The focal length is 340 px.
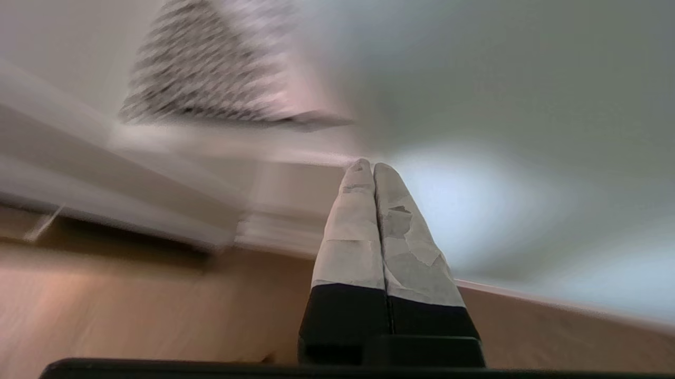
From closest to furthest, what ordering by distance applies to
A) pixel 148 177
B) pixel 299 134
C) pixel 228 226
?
pixel 299 134
pixel 148 177
pixel 228 226

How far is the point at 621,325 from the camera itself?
2.486 feet

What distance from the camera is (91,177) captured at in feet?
1.796

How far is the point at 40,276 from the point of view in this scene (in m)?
1.249

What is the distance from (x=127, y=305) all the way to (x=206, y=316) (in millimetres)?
307

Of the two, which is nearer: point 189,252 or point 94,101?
point 94,101

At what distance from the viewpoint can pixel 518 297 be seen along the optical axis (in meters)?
0.816

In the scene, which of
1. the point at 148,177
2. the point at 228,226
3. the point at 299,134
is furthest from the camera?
the point at 228,226

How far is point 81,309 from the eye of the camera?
1145 millimetres

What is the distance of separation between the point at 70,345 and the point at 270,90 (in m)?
1.248

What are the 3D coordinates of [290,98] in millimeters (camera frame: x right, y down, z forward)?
(-59, -110, 405)

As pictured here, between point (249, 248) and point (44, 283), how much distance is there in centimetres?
85.3

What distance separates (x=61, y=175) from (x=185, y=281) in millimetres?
631

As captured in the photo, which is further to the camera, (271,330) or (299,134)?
(271,330)

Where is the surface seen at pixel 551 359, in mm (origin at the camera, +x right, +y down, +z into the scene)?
(487, 389, 769)

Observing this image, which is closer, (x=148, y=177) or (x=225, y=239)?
(x=148, y=177)

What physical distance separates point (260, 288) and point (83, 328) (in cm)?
65.5

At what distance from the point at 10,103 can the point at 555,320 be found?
1.082 m

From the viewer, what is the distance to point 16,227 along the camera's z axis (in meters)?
0.568

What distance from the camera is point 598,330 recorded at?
76.5cm

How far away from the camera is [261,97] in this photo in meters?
0.408

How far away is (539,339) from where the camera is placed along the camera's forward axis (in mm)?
786

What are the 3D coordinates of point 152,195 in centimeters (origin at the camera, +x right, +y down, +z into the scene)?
(-36.6, 0.8, 65.9)
